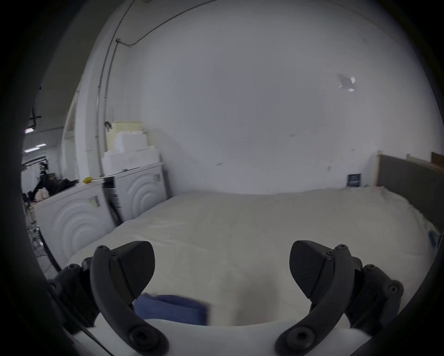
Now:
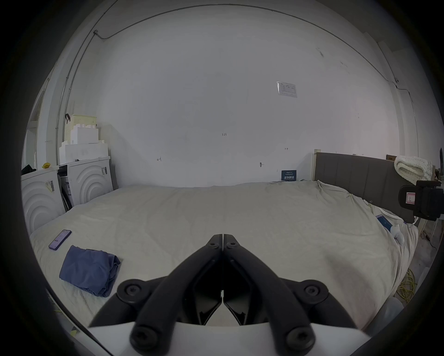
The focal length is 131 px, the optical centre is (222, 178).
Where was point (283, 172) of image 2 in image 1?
[349, 176]
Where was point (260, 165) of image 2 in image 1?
[328, 169]
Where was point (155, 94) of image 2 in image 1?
[206, 93]
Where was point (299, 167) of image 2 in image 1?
[363, 170]
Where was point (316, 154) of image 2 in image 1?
[379, 156]
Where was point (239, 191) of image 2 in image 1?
[312, 201]
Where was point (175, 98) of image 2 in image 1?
[231, 97]
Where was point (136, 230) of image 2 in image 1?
[217, 262]
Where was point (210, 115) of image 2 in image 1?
[274, 114]
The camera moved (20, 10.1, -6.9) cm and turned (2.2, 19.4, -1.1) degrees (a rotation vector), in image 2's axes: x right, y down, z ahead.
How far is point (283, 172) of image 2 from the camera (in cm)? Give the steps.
Match in image 1: (349, 176)
Lens distortion: too large to triangulate
Depth by eye ≈ 121.6 cm
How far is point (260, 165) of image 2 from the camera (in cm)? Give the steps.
Match in image 1: (328, 169)
Lens distortion: too large to triangulate
Depth by eye ≈ 120.3 cm
